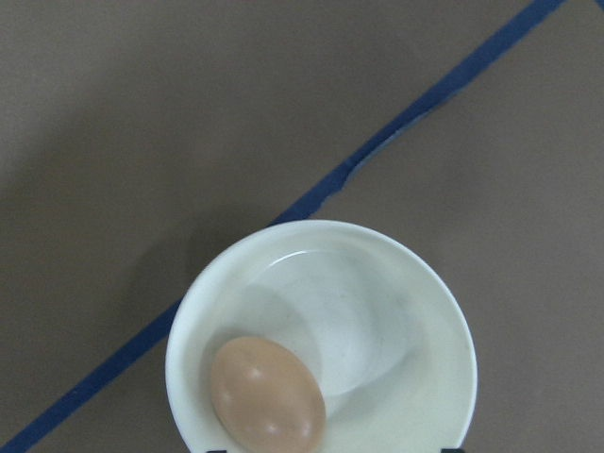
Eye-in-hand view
From the camera, how far is the bowl near (377, 321)? Round it. 21 centimeters.
the depth at the spot at pixel (108, 99)? Round it. 21 centimeters.
Find the depth of the spot at pixel (541, 317). Round it. 21 centimeters.
